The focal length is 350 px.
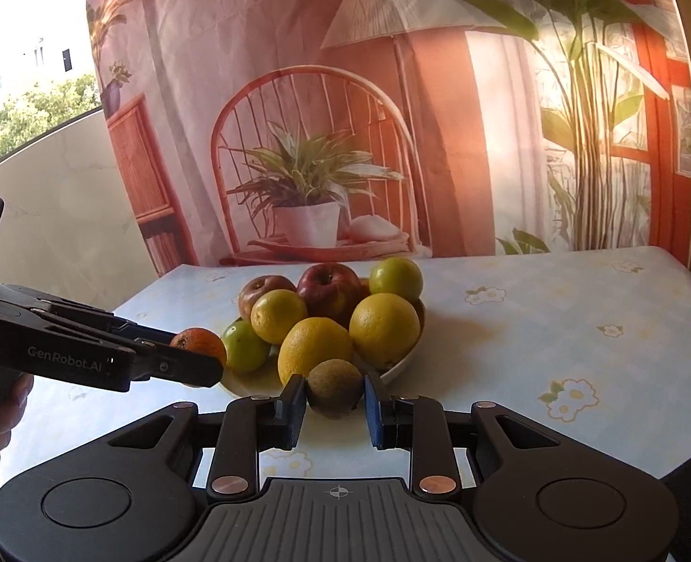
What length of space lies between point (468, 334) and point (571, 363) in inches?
3.83

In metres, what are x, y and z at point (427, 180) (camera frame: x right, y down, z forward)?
(0.129, -0.159, 0.535)

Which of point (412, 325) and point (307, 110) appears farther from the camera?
point (307, 110)

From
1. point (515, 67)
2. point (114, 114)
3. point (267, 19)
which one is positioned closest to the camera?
point (515, 67)

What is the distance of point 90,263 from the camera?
2.977ft

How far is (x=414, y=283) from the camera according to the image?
0.297m

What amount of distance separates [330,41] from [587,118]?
16.02 inches

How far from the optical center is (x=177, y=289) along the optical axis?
57.1cm

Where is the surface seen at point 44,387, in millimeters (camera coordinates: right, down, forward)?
(-430, 147, 349)

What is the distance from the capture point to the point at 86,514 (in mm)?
37

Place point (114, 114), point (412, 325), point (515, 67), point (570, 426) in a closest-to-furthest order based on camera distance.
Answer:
1. point (570, 426)
2. point (412, 325)
3. point (515, 67)
4. point (114, 114)

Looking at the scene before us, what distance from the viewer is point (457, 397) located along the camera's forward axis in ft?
0.762

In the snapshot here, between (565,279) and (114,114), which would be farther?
(114,114)

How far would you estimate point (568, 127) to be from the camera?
0.412 meters

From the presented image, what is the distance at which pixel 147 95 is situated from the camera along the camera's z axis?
61.1 cm

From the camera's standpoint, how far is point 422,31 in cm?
41.5

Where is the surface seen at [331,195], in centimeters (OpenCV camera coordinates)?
(-2.4, -14.7, 59.7)

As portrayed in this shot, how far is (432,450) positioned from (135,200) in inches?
36.60

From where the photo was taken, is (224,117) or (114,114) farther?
(114,114)

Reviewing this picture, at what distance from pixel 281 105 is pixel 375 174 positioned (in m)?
0.204

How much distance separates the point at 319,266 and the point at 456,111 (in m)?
0.335

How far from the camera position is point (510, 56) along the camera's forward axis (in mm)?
393

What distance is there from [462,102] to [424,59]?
0.086 m
